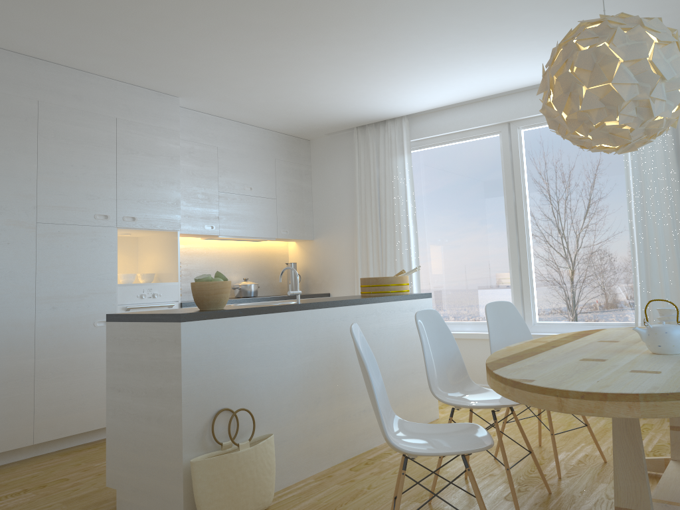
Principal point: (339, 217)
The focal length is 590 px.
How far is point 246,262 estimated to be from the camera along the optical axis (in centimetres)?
631

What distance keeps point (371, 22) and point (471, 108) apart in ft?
6.94

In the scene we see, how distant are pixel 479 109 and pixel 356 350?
155 inches

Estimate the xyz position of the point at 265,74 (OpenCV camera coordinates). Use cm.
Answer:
(-59, -112, 461)

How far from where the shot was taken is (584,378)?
183 centimetres

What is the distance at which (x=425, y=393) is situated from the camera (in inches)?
171

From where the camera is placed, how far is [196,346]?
8.92ft

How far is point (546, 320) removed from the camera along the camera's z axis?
5142mm

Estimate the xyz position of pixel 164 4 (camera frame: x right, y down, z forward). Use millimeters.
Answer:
(-1017, -1236, 3402)

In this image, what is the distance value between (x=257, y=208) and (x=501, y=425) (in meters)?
3.11

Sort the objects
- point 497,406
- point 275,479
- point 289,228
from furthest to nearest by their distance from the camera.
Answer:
point 289,228 > point 275,479 > point 497,406

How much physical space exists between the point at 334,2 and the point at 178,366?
2.22 m

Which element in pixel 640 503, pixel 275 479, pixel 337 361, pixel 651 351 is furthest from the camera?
pixel 337 361

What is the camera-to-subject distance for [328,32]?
389 cm

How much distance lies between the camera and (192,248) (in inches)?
227

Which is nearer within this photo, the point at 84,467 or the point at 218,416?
the point at 218,416

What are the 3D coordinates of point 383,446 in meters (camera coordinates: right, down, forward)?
(0.28, 1.47, 3.78)

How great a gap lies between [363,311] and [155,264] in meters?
2.18

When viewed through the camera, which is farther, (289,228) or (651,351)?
(289,228)

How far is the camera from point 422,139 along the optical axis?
19.5 feet

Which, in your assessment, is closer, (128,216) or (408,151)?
(128,216)

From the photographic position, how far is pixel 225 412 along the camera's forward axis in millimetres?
2816

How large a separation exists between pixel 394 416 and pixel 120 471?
4.73 ft
